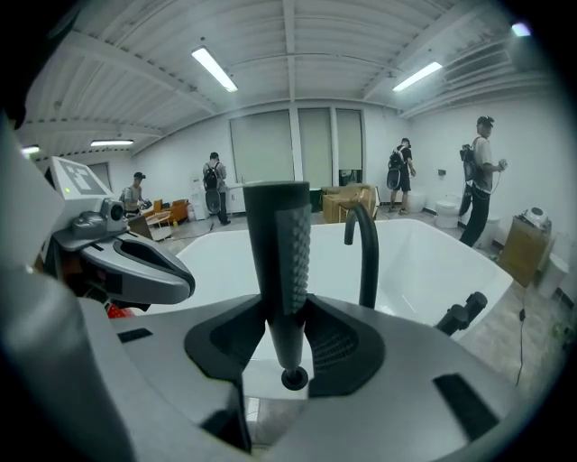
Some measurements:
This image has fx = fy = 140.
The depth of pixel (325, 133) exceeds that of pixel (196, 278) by 2.2 metres.
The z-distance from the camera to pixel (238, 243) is 0.8 metres.
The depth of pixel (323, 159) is 3.2 metres.
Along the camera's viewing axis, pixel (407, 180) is 2.3 metres out.
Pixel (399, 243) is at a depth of 0.8 metres.
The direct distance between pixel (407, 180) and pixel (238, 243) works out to 3.5 metres.
